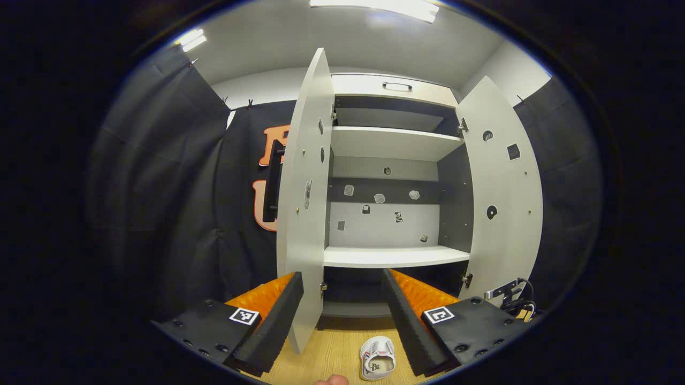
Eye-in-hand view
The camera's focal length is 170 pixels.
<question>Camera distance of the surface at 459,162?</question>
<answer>56.6 centimeters</answer>
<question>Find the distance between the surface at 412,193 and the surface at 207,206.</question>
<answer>109.0 centimeters</answer>
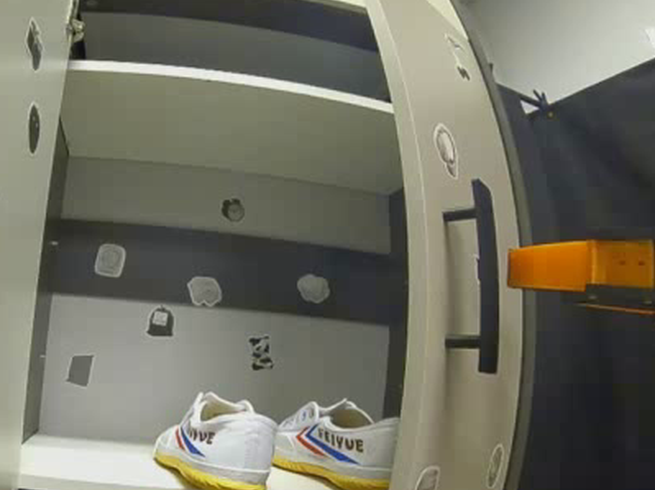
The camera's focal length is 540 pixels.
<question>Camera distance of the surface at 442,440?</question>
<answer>36.3 centimeters</answer>
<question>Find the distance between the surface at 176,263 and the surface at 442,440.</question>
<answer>55.5 centimeters</answer>
